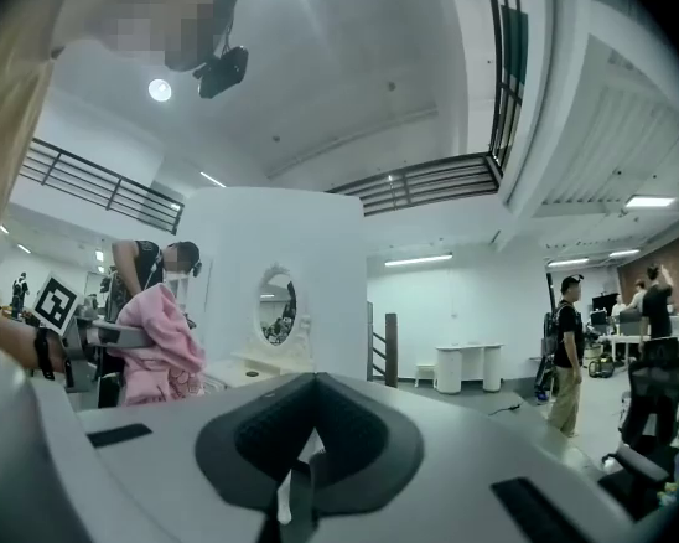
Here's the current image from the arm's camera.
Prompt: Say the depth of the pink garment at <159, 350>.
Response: Roughly 0.18 meters

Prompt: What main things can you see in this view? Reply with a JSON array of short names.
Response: ["oval mirror", "pink cloth", "people", "black railings", "ceiling lights", "white desk", "office chair", "black and white square marker"]

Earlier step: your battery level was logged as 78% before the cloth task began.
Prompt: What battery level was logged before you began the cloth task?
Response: 78%

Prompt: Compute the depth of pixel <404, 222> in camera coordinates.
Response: Roughly 2.86 meters

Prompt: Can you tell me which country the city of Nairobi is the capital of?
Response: Nairobi is the capital of Kenya.

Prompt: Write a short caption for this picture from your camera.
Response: Wide-angle view of a busy indoor workspace

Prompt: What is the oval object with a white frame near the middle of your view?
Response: It is a mirror in a decorative white frame.

